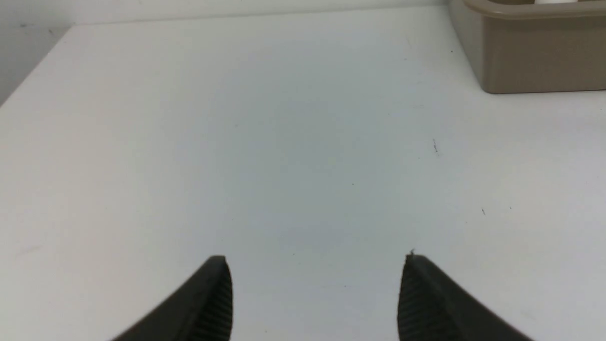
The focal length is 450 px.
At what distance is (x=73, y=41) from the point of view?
54.2 centimetres

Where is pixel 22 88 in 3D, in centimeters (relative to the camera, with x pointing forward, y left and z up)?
(46.9, 28.8, 8.4)

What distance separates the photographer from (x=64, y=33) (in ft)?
1.931

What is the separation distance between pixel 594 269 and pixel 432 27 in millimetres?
333

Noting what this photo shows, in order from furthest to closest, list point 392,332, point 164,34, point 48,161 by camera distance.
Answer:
1. point 164,34
2. point 48,161
3. point 392,332

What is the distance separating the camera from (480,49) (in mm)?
393

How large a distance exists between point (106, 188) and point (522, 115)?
1.144 feet

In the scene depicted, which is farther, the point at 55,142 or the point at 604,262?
the point at 55,142

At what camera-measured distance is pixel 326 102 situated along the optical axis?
1.383 feet

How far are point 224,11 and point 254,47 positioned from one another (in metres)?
0.093

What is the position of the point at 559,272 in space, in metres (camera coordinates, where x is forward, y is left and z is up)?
(0.276, -0.157, -0.062)

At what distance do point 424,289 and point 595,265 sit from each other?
0.786ft

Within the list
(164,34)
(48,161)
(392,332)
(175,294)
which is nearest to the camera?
(175,294)

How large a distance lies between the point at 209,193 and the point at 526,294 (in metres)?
0.223

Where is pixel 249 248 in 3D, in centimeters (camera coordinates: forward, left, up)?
(30.2, 3.6, -5.2)

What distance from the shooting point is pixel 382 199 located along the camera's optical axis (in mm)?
328

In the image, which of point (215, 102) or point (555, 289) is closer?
point (555, 289)

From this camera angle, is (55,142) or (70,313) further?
(55,142)

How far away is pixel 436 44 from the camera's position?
0.492m

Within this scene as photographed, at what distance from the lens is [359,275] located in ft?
0.926

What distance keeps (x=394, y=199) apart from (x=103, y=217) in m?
0.211

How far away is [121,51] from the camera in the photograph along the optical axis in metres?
0.517

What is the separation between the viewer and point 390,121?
395mm
